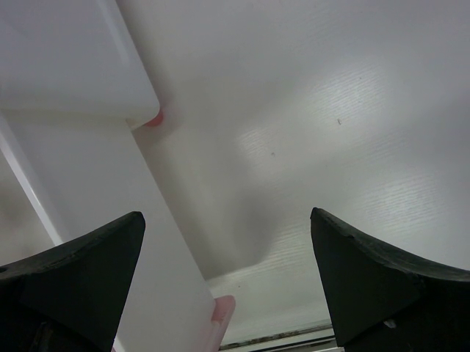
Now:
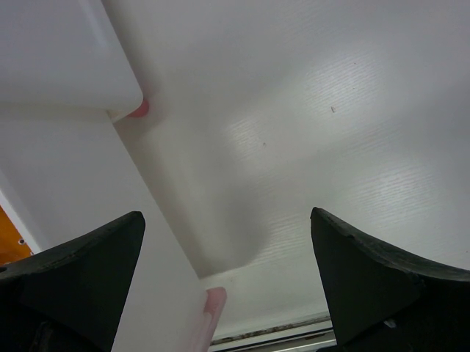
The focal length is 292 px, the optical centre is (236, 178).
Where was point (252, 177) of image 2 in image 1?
[261, 185]
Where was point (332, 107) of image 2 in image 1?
[338, 119]
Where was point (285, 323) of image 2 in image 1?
[291, 329]
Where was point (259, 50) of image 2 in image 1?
[270, 65]
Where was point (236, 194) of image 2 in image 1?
[245, 201]
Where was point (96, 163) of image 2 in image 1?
[116, 168]
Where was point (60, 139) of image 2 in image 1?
[85, 145]
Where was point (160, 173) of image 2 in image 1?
[173, 180]
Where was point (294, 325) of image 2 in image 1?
[299, 332]
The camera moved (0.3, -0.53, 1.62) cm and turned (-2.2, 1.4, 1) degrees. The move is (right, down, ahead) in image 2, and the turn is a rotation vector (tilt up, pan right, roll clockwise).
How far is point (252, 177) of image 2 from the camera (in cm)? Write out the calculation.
Match in image 1: (261, 185)
Lens distortion: small
Without the rotation = (261, 185) rotated by (2.2, -1.4, -1) degrees = (254, 173)
Parallax in y = 173 - 177 = -4 px, too small to triangulate
Estimated depth ~ 37.7 cm
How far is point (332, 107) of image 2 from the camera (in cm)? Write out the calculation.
Match in image 1: (338, 119)
Lens distortion: small
Without the rotation = (338, 119) rotated by (2.2, -1.4, -1) degrees = (330, 106)
Parallax in x = 330 - 332 = -2 px, too small to triangulate
Estimated depth ~ 33.6 cm
